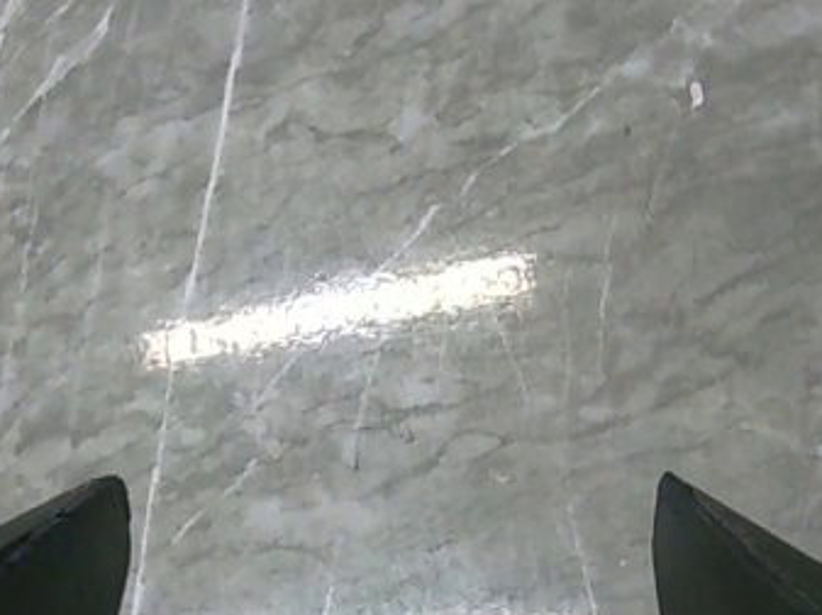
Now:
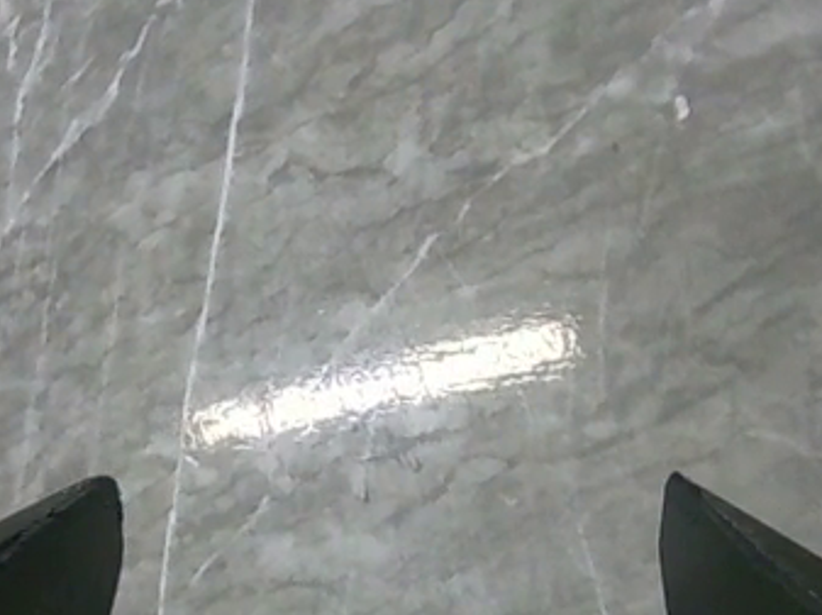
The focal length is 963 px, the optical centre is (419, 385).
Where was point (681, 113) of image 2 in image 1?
[696, 100]
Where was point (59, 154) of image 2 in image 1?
[43, 92]
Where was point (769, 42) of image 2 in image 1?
[790, 34]
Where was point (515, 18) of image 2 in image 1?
out of view
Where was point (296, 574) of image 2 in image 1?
[282, 538]
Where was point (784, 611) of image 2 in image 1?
on the gripper
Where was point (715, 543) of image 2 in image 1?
on the gripper
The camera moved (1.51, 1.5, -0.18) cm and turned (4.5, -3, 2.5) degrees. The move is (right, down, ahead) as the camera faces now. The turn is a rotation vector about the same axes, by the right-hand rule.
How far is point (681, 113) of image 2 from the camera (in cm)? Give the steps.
Same point in image 1: (696, 100)
Lens distortion: small
Without the rotation = (696, 100) rotated by (-4.5, 3, -2.5) degrees = (734, 164)
Disparity in x = 734 - 681 = 53 px
Pixels from centre = 734 - 419 = 315 px
Depth = (focal length · move right - pixels from centre · move ahead) / disparity = (963 · 1.51 - 315 · (-0.18)) / 53 = (1454.13 - (-56.7)) / 53 = 1510.83 / 53 = 28.5 cm
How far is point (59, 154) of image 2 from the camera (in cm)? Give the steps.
Same point in image 1: (43, 92)
Lens distortion: small
Without the rotation = (43, 92) rotated by (-4.5, 3, -2.5) degrees = (96, 192)
Disparity in y = 192 - 154 = 38 px
Pixels from centre = 192 - 385 = -193 px
Depth = (focal length · move down - pixels from centre · move ahead) / disparity = (963 · 1.5 - (-193) · (-0.18)) / 38 = (1444.5 - 34.74) / 38 = 1409.76 / 38 = 37.1 cm
